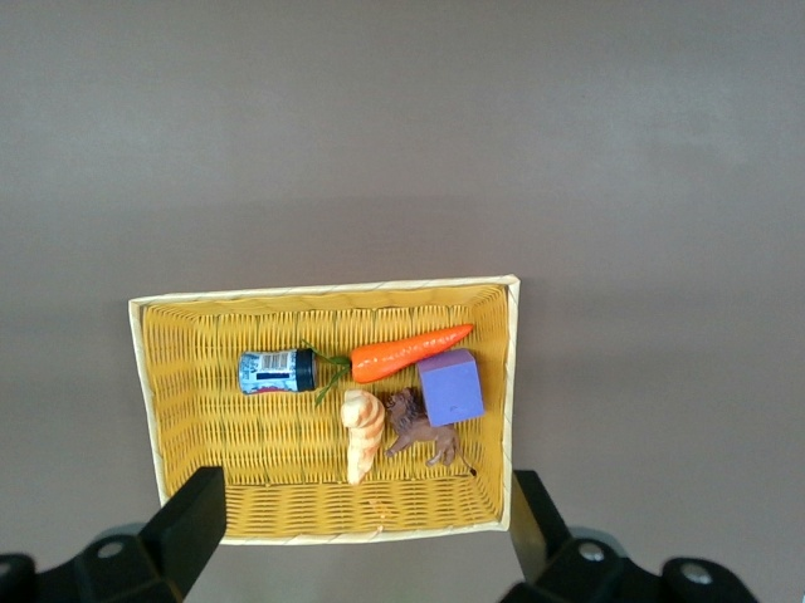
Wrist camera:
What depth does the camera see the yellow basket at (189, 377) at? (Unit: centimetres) 55.0 cm
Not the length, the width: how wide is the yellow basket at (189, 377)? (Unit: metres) 0.383 m
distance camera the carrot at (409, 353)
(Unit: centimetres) 53.2 cm
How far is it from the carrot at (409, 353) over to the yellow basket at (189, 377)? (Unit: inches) 9.9 in
